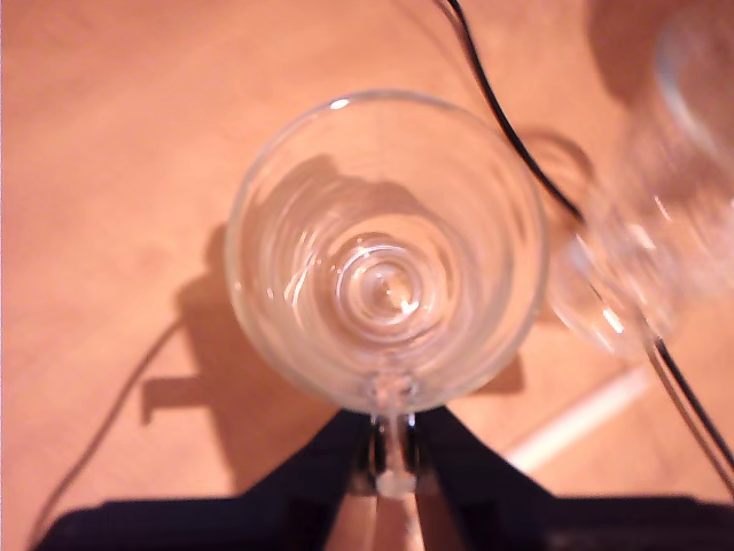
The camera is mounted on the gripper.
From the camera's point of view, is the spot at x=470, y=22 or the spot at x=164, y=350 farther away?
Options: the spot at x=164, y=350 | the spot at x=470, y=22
the spot at x=470, y=22
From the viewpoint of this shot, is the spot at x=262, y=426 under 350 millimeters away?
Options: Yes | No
Yes
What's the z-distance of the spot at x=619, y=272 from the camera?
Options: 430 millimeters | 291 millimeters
291 millimeters
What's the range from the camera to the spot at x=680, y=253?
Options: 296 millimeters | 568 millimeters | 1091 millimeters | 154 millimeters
296 millimeters
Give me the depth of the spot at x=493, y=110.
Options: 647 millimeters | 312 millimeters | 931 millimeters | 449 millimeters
312 millimeters
